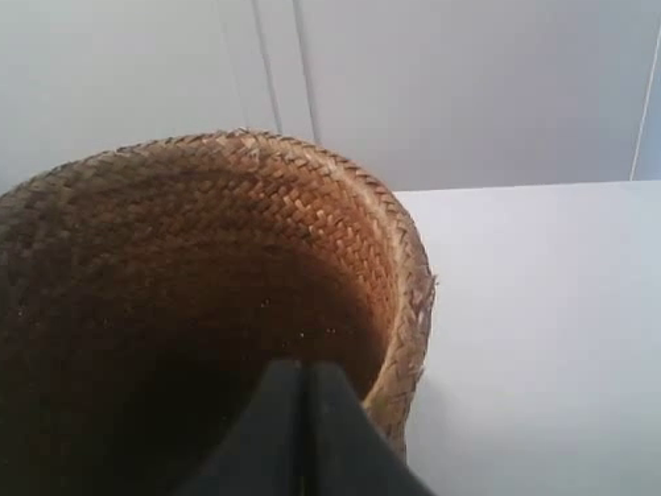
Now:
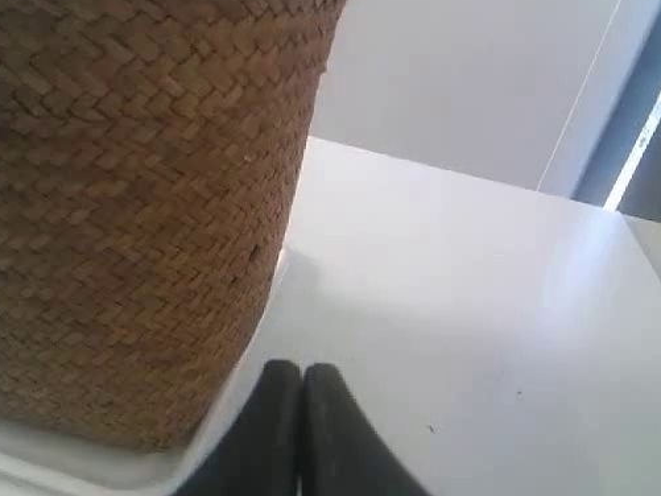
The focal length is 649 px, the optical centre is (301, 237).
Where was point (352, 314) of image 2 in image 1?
[490, 448]
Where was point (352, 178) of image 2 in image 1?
[445, 240]
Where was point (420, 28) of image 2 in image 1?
out of view
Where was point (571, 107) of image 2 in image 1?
[660, 20]
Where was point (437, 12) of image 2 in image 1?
out of view
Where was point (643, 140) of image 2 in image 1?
out of view
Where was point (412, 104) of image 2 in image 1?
[480, 72]
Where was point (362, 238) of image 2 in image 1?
[474, 329]
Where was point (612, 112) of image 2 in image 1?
out of view
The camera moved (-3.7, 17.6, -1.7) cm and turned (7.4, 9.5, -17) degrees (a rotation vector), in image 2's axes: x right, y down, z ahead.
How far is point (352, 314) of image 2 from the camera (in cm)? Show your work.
In image 1: (490, 448)
Lens distortion: small
Without the rotation = (490, 448) rotated by (-7.4, -9.5, 17) degrees = (303, 570)
Disparity in y = 570 − 314 = 256 px
Pixels from centre = 570 − 237 = 333 px
Depth = (focal length × move down − pixels from centre × move ahead) ÷ disparity = (649 × 17.6 − 333 × (-1.7)) ÷ 256 = (11422.4 − (-566.1)) ÷ 256 = 11988.5 ÷ 256 = 46.8 cm
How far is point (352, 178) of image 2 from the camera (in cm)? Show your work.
In image 1: (445, 240)
Lens distortion: small
Without the rotation = (445, 240) rotated by (-7.4, -9.5, 17) degrees = (318, 348)
Disparity in y = 348 − 178 = 170 px
Pixels from centre = 348 − 237 = 111 px
Depth = (focal length × move down − pixels from centre × move ahead) ÷ disparity = (649 × 17.6 − 111 × (-1.7)) ÷ 170 = (11422.4 − (-188.7)) ÷ 170 = 11611.1 ÷ 170 = 68.3 cm
